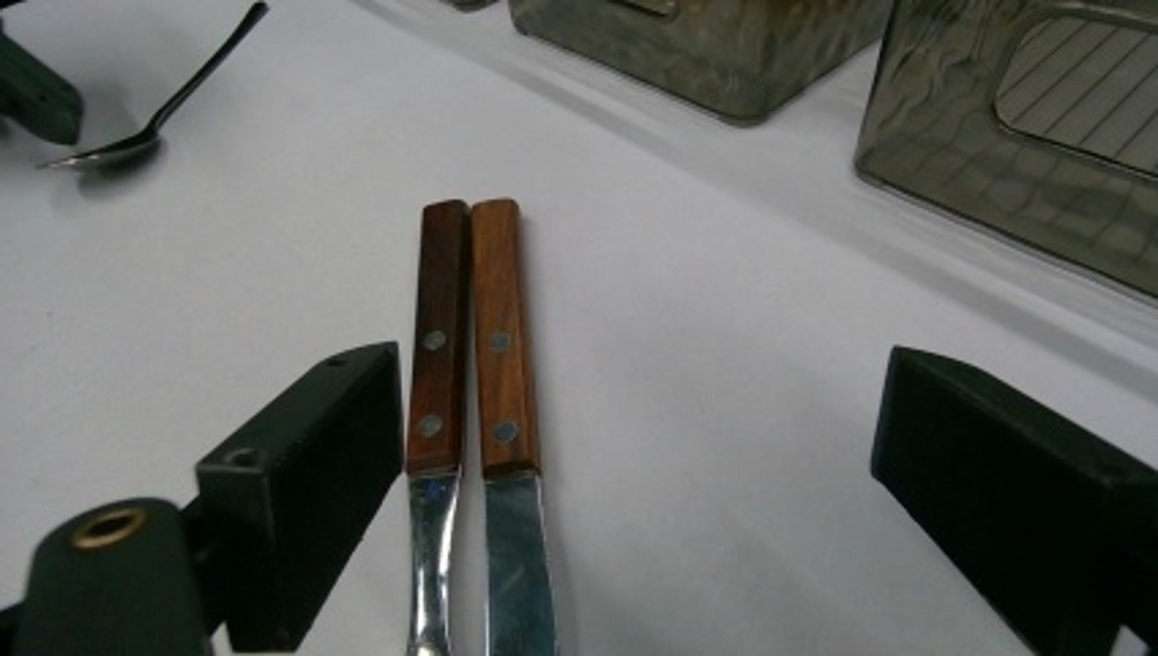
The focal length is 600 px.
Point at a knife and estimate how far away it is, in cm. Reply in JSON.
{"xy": [520, 608], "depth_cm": 11.9}
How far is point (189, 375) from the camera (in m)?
0.18
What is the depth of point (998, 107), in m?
0.15
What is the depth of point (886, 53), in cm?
16.6
